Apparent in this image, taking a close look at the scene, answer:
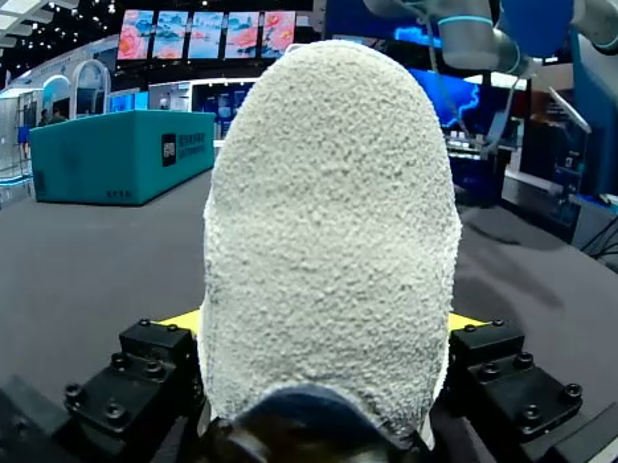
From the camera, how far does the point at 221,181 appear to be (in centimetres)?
6.3

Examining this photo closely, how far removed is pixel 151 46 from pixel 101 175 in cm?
678.3

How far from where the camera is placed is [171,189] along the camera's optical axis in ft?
1.50

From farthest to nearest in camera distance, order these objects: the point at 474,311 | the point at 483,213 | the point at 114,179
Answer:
1. the point at 483,213
2. the point at 114,179
3. the point at 474,311

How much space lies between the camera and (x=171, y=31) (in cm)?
456.2

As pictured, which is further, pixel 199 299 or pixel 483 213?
pixel 483 213

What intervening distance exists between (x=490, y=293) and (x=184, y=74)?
22.156 feet

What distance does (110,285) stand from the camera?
180mm

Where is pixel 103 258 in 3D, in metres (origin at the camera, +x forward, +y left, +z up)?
(0.215, 0.197, -0.030)

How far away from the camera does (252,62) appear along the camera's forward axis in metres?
5.26

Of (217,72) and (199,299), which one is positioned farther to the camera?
(217,72)

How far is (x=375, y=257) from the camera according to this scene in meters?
0.06

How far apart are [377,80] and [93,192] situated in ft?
1.53

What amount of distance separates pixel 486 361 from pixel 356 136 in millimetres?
70

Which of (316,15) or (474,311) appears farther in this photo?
(316,15)

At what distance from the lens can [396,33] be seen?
6.048 ft

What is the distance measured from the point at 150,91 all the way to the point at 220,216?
7.12 metres

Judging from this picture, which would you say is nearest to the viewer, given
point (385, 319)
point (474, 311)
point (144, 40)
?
point (385, 319)

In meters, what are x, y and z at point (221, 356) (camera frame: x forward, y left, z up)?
(0.061, 0.021, -0.030)

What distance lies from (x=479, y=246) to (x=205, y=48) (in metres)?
6.65

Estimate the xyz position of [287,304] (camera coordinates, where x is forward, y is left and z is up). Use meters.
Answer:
(0.057, 0.005, -0.015)

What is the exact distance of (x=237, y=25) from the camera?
15.835 ft

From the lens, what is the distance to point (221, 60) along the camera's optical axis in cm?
513.6
